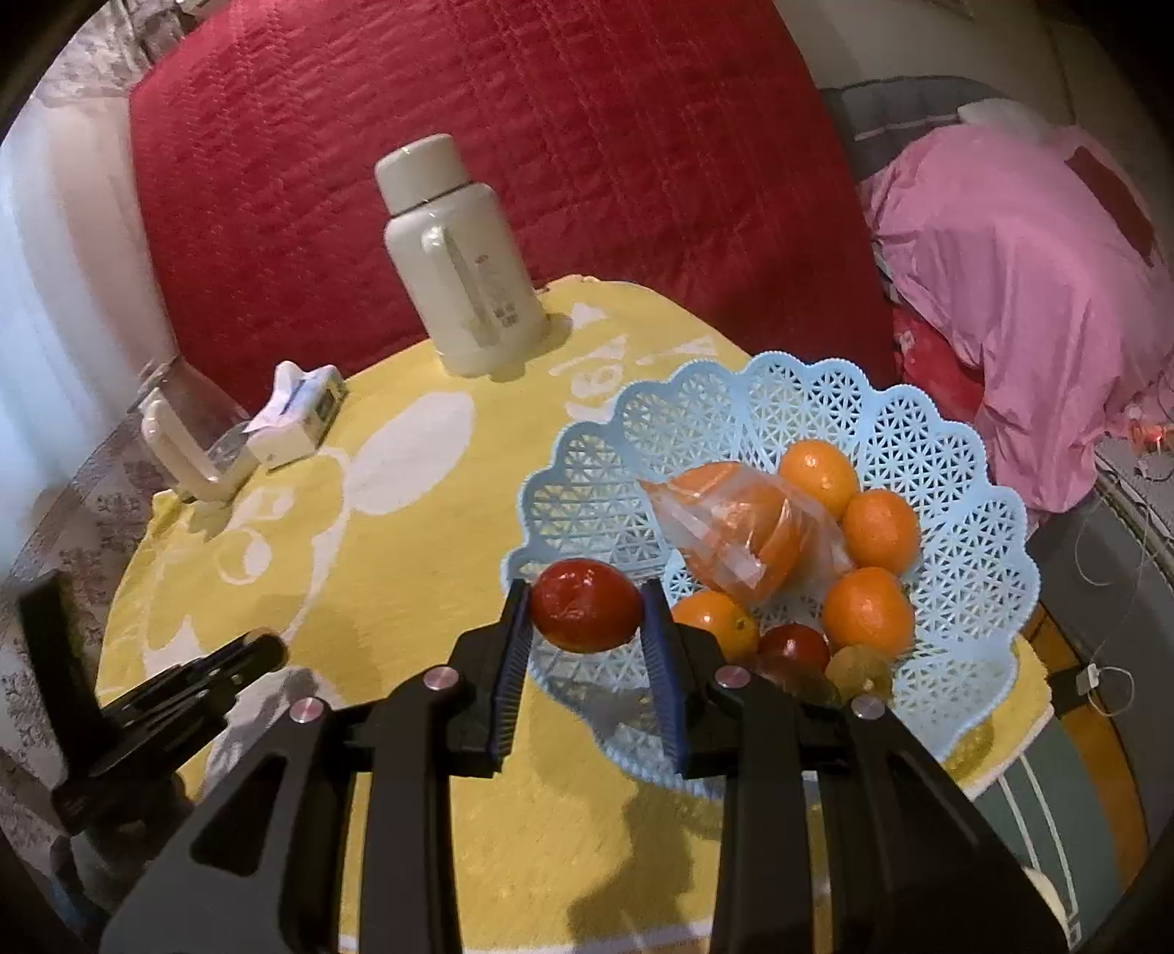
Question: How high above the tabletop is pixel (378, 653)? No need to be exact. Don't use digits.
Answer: zero centimetres

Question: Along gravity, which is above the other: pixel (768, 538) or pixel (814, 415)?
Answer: pixel (768, 538)

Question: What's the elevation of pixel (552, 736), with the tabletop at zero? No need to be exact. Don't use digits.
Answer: zero centimetres

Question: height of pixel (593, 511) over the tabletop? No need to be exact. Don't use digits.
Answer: three centimetres

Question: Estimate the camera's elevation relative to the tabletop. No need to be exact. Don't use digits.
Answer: eighteen centimetres

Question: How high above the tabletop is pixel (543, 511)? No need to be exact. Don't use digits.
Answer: five centimetres

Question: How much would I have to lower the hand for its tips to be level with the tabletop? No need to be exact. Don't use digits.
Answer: seven centimetres

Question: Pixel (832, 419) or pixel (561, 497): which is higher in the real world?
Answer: pixel (561, 497)

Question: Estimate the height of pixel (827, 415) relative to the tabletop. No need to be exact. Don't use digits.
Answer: three centimetres

